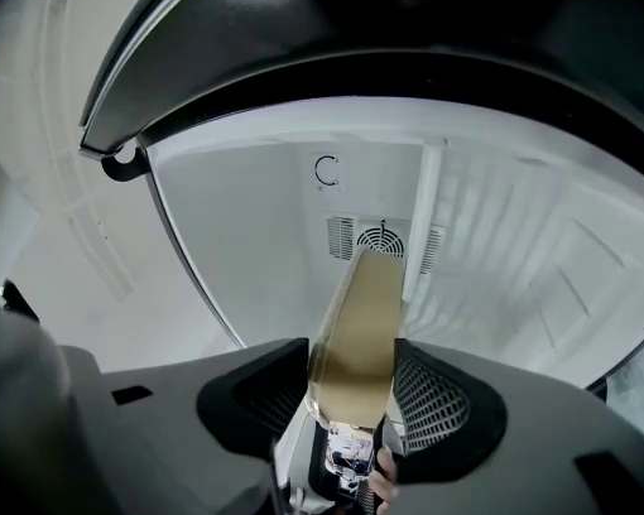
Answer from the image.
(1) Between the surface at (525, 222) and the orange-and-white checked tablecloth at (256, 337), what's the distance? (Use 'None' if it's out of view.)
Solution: None
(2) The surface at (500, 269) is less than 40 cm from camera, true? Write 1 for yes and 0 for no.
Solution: 1
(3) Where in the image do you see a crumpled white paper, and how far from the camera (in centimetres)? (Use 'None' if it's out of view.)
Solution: None
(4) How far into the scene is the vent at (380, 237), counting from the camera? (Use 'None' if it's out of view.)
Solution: 29.5 cm.
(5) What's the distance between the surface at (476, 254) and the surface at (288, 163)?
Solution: 31.6 cm.
